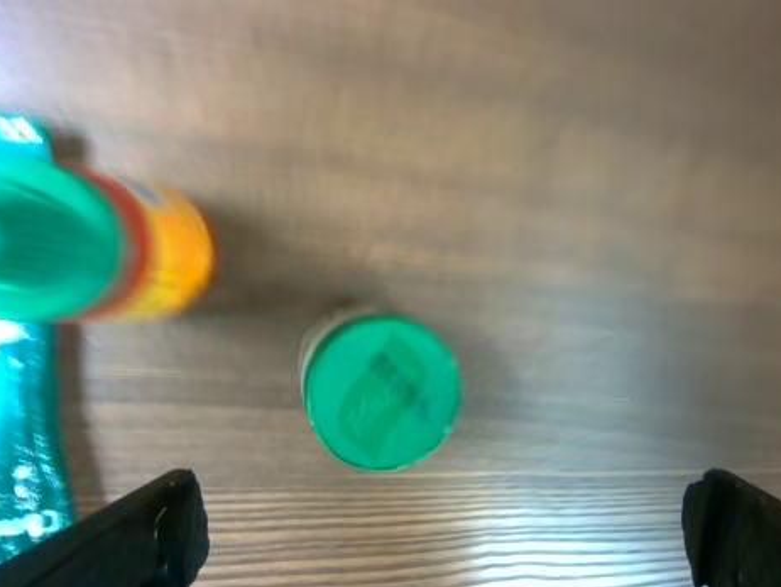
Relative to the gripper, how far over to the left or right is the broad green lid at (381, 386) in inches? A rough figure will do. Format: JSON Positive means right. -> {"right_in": -1}
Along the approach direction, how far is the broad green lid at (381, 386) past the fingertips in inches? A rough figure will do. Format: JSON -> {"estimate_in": 5}
